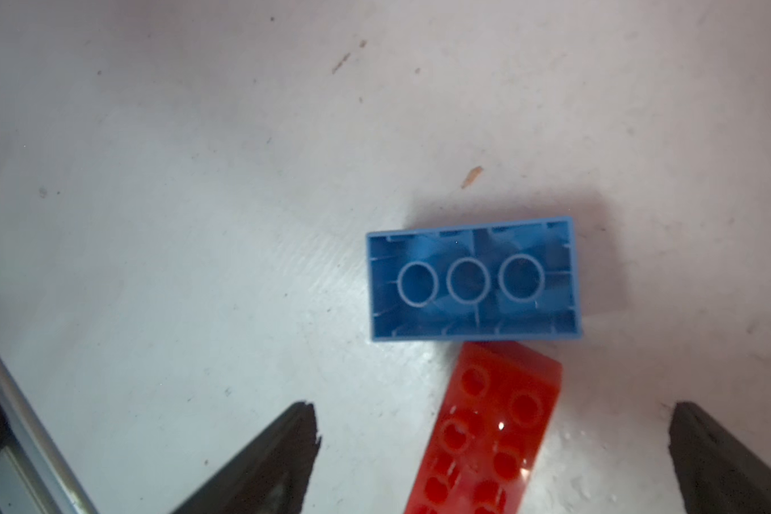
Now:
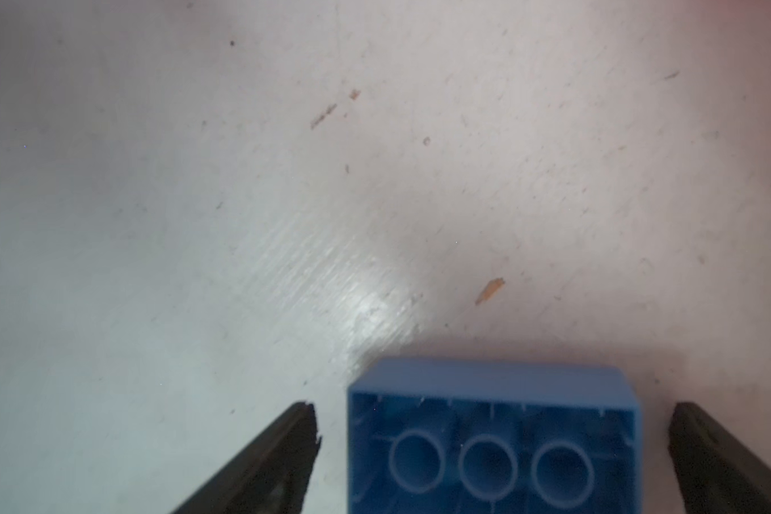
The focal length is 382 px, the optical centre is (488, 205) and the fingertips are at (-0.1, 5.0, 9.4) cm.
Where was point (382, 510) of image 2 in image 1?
[396, 325]
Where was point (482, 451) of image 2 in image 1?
[464, 271]
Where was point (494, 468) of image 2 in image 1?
[473, 284]
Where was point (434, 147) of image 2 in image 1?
[424, 75]
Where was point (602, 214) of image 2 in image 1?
[552, 107]
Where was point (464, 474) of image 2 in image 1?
[451, 286]
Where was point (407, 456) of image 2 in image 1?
[411, 282]
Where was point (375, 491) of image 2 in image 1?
[390, 309]
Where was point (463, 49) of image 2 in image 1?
out of view
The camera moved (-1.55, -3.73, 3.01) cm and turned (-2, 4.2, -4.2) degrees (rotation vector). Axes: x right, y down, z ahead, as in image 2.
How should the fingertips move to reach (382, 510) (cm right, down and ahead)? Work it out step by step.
In image 1: (396, 325)
Lens distortion: small
Without the rotation = (396, 325) rotated by (2, -4.2, 4.2) degrees = (359, 305)
Shift in y = 305 − 510 = -205 px
Pixels from centre = 305 − 205 = 100 px
Depth = (focal length × move down − pixels from centre × move ahead) / shift = (382 × (-3.73) − 100 × 3.01) / (-205) = (-1424.86 − 301) / (-205) = -1725.86 / (-205) = 8.4 cm
Right of the camera ≈ -2.3 cm
Down from the camera ≈ 6.3 cm
From the fingertips = (right, down, depth) − fingertips = (-2.3, 6.3, 8.4) − (-0.1, 5.0, 9.4) = (-2.2, 1.3, -1.0) cm
Between the fingers? maybe
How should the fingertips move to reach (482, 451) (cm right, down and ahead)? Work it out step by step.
In image 1: (464, 271)
Lens distortion: small
Without the rotation = (464, 271) rotated by (2, -4.2, 4.2) degrees = (432, 255)
Shift in y = 255 − 451 = -196 px
Pixels from centre = 255 − 205 = 50 px
Depth = (focal length × move down − pixels from centre × move ahead) / shift = (382 × (-3.73) − 50 × 3.01) / (-196) = (-1424.86 − 150.5) / (-196) = -1575.36 / (-196) = 8.0 cm
Right of the camera ≈ -0.1 cm
Down from the camera ≈ 4.8 cm
From the fingertips = (right, down, depth) − fingertips = (-0.1, 4.8, 8.0) − (-0.1, 5.0, 9.4) = (0.0, -0.2, -1.4) cm
Between the fingers? yes
